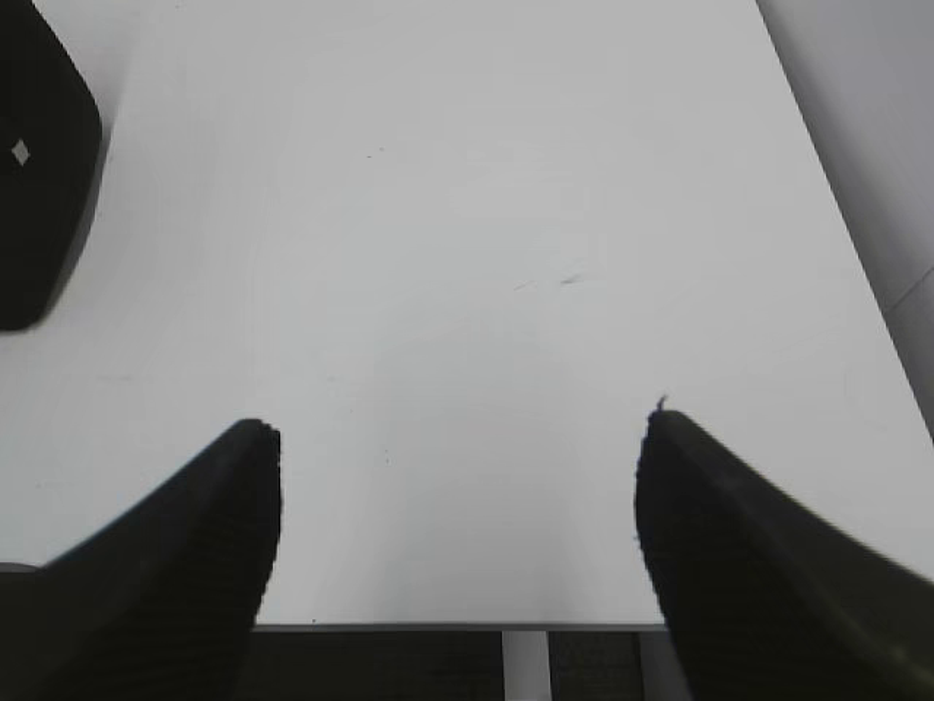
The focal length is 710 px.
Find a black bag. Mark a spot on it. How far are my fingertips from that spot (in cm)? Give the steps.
Where the fingertips would meet: at (463, 474), depth ≈ 12.1 cm
Black bag: at (44, 175), depth ≈ 37.7 cm
Ahead = object depth − fingertip depth = 37.7 − 12.1 = 25.6 cm
Right of the fingertips ≈ -22.1 cm
Down from the fingertips ≈ -10.3 cm
Total distance = √(ahead² + right² + down²) = √(25.6² + (-22.1)² + (-10.3)²) = 35.4 cm
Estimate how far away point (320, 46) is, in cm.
50.3
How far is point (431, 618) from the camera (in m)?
0.309
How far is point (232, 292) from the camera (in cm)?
38.9
